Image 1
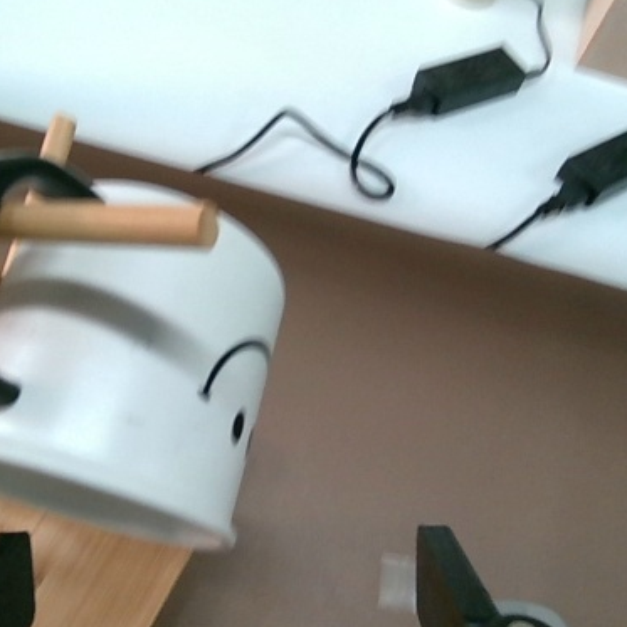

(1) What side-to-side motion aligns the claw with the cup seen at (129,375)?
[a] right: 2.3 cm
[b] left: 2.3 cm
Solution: b
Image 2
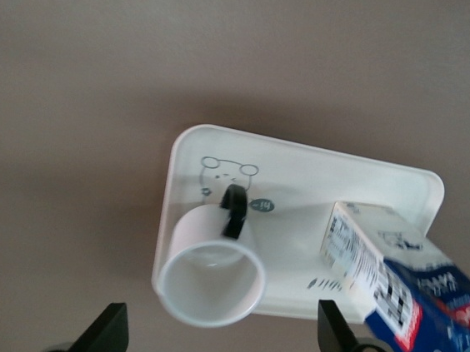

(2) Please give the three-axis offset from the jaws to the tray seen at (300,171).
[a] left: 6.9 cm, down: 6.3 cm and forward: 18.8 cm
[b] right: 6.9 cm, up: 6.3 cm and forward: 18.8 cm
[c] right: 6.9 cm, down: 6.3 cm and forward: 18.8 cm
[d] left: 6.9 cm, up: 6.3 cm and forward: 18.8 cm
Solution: b
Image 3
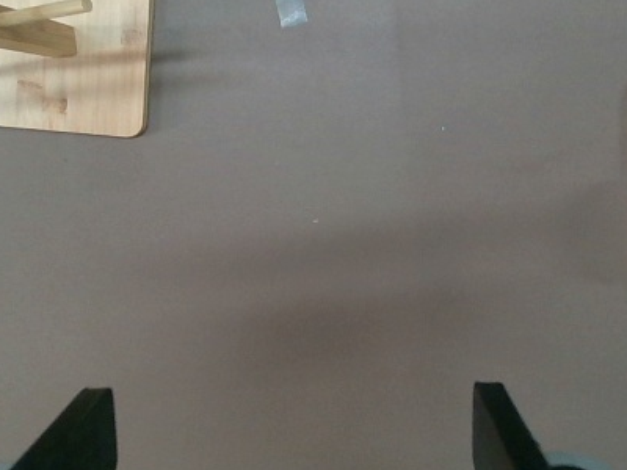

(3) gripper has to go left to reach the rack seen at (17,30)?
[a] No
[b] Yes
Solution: b
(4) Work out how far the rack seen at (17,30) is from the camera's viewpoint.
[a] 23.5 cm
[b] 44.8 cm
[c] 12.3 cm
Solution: b
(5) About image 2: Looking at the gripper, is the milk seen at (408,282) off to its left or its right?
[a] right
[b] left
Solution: a
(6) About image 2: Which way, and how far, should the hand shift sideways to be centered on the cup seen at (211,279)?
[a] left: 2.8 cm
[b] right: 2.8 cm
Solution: a
